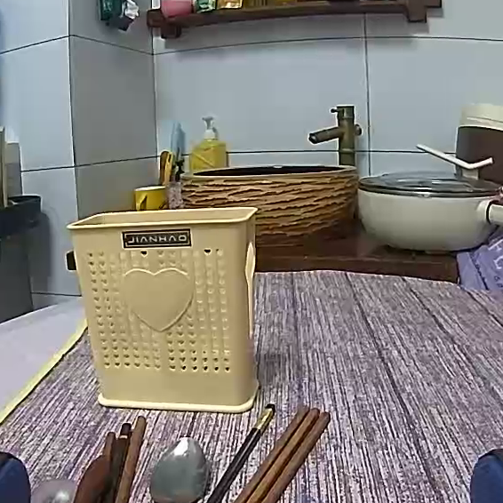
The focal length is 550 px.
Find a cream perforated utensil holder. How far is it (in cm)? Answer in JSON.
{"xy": [165, 281], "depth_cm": 41.0}
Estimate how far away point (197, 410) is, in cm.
43.9
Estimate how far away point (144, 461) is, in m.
0.369
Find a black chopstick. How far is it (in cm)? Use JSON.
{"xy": [244, 453], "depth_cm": 37.1}
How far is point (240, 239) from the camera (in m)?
0.396
